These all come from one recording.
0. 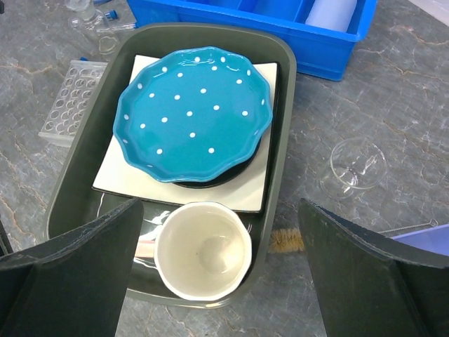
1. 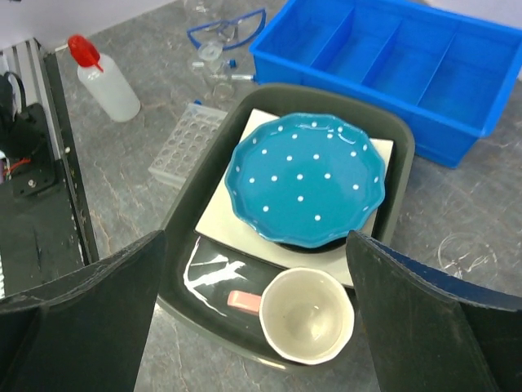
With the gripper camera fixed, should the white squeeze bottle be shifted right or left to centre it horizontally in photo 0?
left

